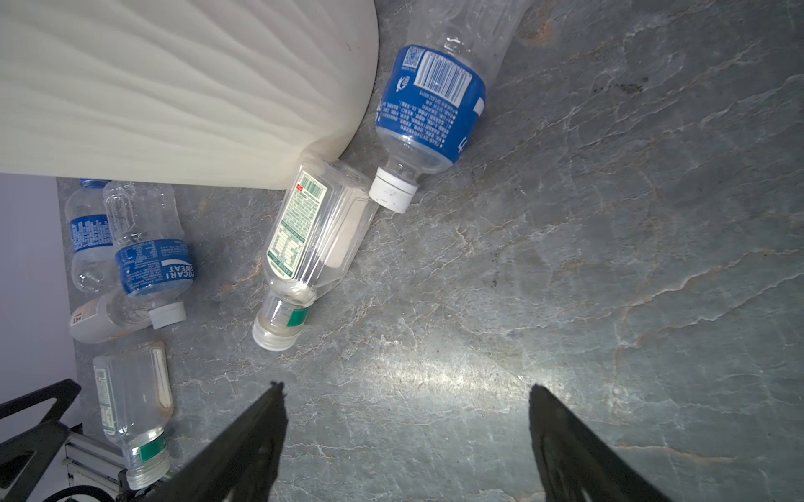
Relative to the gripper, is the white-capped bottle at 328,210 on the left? yes
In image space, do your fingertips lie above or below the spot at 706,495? above
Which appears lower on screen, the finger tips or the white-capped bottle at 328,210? the finger tips
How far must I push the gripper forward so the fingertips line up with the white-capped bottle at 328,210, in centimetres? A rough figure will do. 12 cm
